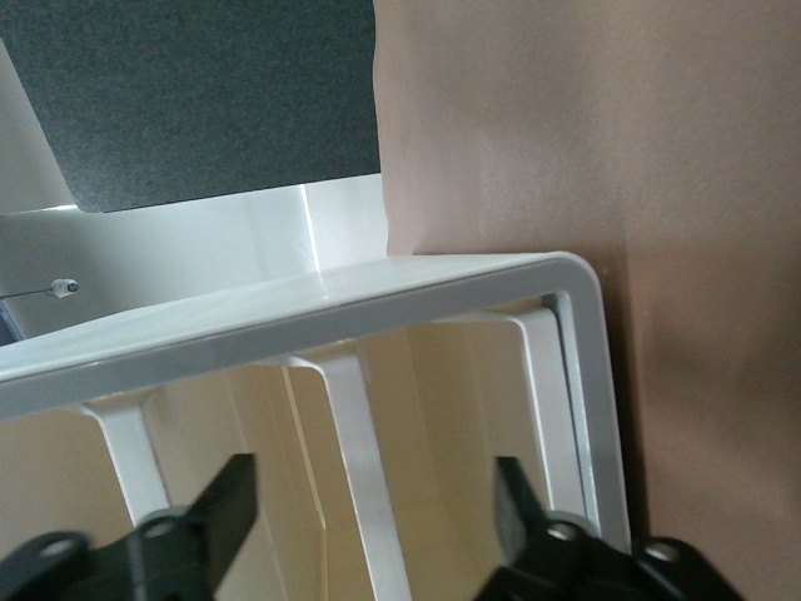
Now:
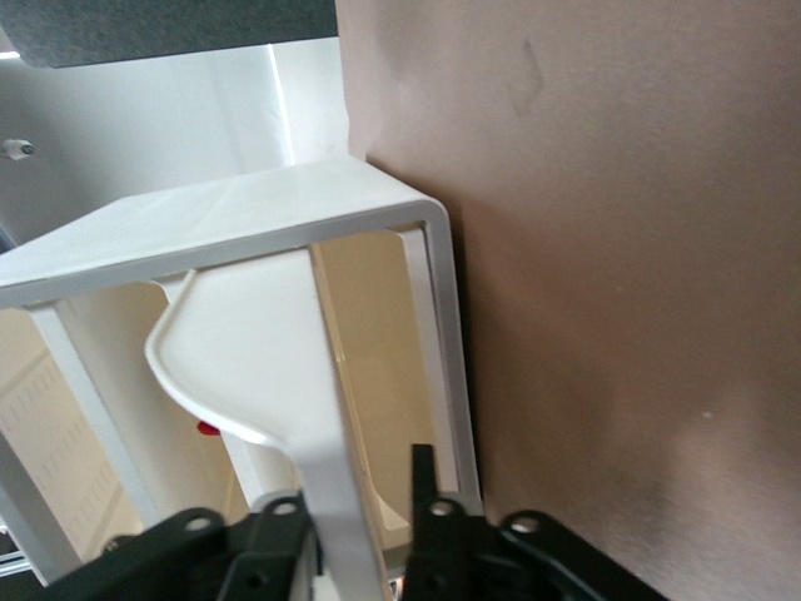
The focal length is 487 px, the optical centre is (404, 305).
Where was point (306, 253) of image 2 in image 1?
[363, 346]
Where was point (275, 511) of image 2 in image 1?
on the gripper
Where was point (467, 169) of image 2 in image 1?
[638, 194]
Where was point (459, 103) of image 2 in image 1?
[619, 88]
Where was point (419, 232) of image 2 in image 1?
[547, 313]
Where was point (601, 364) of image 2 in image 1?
out of view
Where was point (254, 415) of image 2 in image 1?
out of view
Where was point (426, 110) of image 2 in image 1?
[527, 145]
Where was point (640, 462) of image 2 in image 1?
out of view
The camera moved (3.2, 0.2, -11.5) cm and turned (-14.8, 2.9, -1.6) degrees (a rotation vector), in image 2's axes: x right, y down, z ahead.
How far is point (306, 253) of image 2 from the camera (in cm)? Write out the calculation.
In image 1: (363, 346)
Lens distortion: small
Corrected for the turn = (363, 346) rotated by (14.8, -2.9, 1.6) degrees = (338, 218)
Shift in y = 218 - 253 = -35 px
Pixels from centre = 218 - 305 = -87 px
Depth = (focal length * move down - pixels from centre * move ahead) / shift = (487 * 0.2 - (-87) * (-11.5)) / (-35) = (97.4 - 1000.5) / (-35) = -903.1 / (-35) = 25.8 cm
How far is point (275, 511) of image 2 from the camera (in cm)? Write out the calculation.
In image 1: it moves with the camera, so can't triangulate
Depth ~ 11.8 cm
